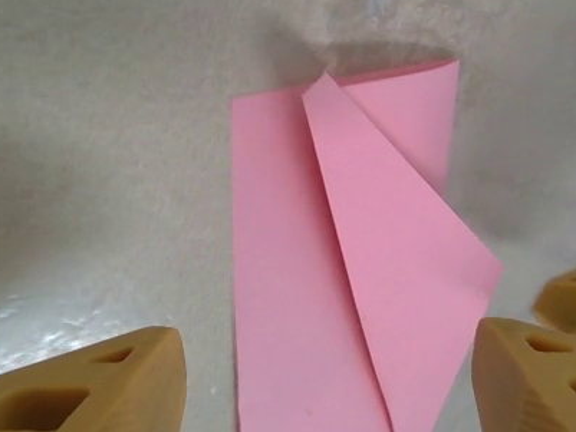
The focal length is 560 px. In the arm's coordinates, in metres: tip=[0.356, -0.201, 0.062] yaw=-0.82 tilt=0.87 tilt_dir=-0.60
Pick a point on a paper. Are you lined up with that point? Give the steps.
Paper: at (364, 282)
Where the gripper would land if lowered vertically: (166, 258)
Offset right in the image: about 0.066 m
Offset up in the image: about -0.032 m
Image right, in the arm's axes = (cos(yaw), sin(yaw)) = (cos(-0.82), sin(-0.82)) = (0.682, -0.731)
Image up, in the arm's axes = (-sin(yaw), cos(yaw)) = (0.731, 0.682)
Move = offset right * image right + offset up * image up = 0.066 * (0.682, -0.731) + (-0.032) * (0.731, 0.682) = (0.022, -0.070) m
Goal = tip + move = (0.356, -0.201) + (0.022, -0.070) = (0.378, -0.271) m
Length of the move = sqrt(0.022^2 + (-0.070)^2) = 0.073 m
Lined up (within 0.02 m)? 0.073 >= 0.02, so no
